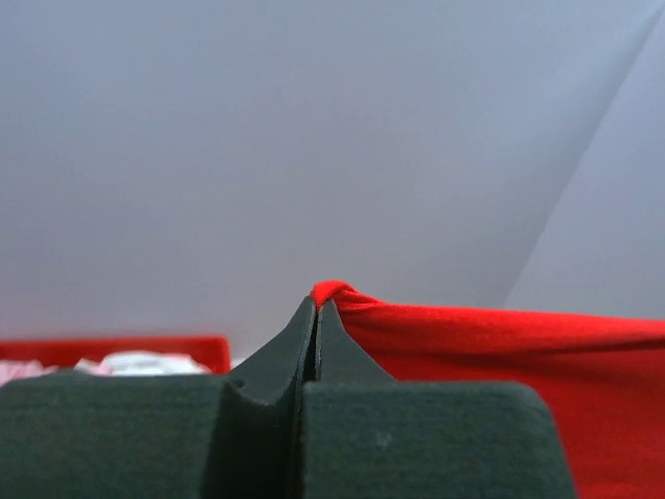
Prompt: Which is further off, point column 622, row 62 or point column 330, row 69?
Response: point column 622, row 62

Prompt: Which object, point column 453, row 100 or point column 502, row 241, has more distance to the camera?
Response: point column 502, row 241

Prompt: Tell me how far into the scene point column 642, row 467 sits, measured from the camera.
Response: roughly 19.9 cm

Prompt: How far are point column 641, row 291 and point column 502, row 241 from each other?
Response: roughly 30.3 cm

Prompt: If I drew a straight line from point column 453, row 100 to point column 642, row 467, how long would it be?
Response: roughly 70.0 cm

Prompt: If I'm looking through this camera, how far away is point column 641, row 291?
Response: roughly 83.1 cm

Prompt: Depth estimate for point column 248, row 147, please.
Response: roughly 69.9 cm

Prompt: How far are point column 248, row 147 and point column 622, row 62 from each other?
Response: roughly 79.3 cm

